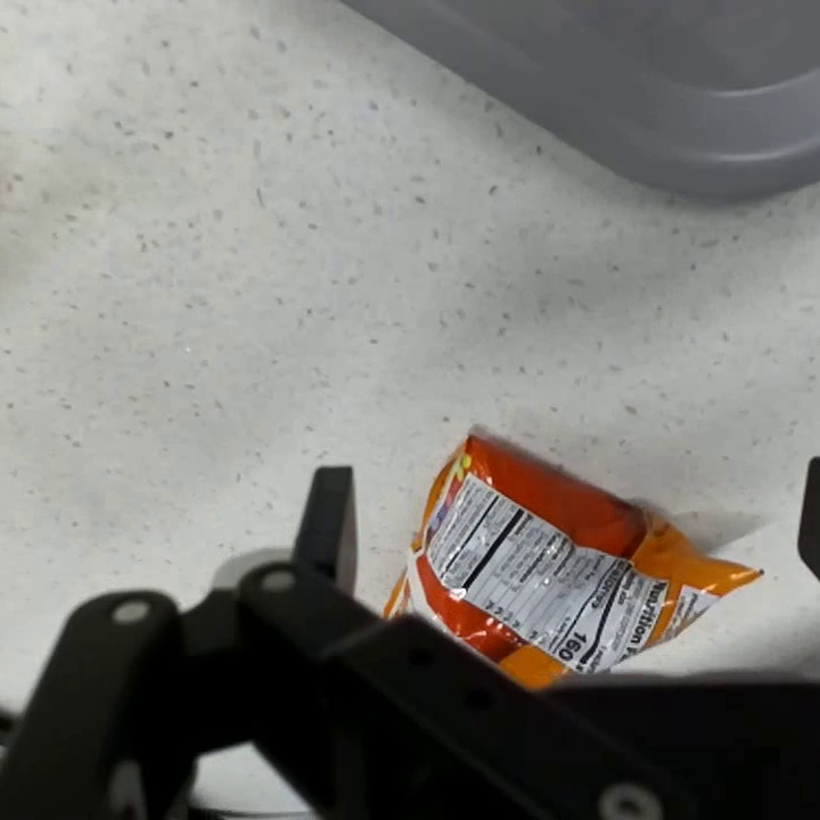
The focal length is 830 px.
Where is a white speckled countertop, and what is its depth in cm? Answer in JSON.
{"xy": [165, 341], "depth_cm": 27.4}
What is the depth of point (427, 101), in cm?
21.3
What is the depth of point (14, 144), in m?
0.230
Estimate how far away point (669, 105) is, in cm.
20.1
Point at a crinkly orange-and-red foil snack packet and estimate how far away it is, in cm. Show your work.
Location: (541, 570)
Edges: (422, 521), (675, 635)
Size in the image = sqrt((675 - 422)**2 + (635 - 521)**2) = 277 px
Actual size ~ 9.6 cm
Depth = focal length * actual size / size in the image = 830 * 9.6 / 277 = 28.8 cm
